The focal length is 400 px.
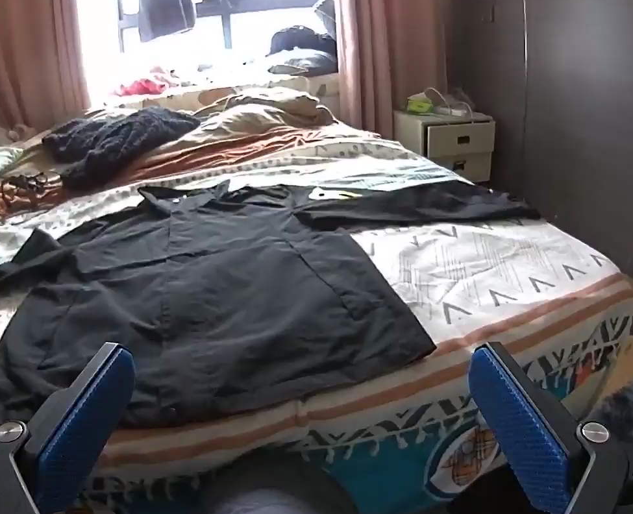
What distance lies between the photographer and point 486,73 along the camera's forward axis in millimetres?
1740

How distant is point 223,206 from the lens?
87.6 cm

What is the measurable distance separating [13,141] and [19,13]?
0.660 meters

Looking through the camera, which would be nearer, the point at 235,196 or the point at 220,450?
the point at 220,450

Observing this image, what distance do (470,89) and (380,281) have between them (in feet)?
5.933

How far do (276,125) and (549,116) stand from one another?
1.164m

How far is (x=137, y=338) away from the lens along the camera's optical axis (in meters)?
0.461

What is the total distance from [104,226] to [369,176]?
0.655 m

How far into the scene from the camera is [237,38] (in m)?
2.549

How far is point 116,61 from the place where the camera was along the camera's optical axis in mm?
2346

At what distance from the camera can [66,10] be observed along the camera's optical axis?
4.410ft

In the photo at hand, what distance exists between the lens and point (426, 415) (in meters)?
0.432

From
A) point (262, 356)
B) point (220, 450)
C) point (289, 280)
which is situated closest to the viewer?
point (220, 450)

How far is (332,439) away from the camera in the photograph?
404 mm

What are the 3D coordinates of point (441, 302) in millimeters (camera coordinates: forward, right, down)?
(518, 168, 63)

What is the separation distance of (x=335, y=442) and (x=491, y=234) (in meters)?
0.458

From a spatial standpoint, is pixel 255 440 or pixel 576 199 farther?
pixel 576 199

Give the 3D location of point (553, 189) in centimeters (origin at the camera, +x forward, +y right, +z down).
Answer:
(152.2, 104.7, -28.0)

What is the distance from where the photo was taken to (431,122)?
1679mm

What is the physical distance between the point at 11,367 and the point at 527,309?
68.1 cm

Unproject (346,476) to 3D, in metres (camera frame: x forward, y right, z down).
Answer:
(0.426, 0.038, 0.262)

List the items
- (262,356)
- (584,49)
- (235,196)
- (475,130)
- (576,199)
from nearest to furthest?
1. (262,356)
2. (235,196)
3. (584,49)
4. (576,199)
5. (475,130)

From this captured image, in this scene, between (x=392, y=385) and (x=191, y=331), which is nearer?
(x=392, y=385)
